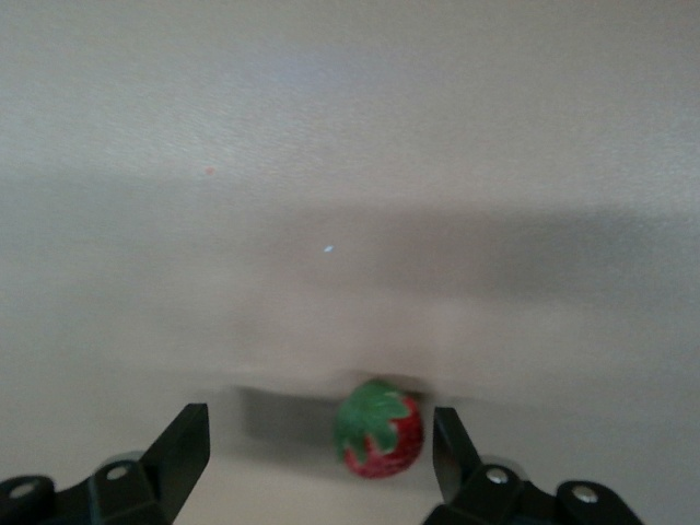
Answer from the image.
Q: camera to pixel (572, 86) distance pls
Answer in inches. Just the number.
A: 5.1
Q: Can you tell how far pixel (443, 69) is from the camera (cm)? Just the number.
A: 13.4
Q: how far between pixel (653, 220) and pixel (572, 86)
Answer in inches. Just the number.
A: 2.0
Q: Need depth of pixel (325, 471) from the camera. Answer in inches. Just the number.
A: 6.4
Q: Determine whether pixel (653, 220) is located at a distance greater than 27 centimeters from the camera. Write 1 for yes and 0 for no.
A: 0
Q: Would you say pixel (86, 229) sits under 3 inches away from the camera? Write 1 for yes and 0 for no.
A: 0
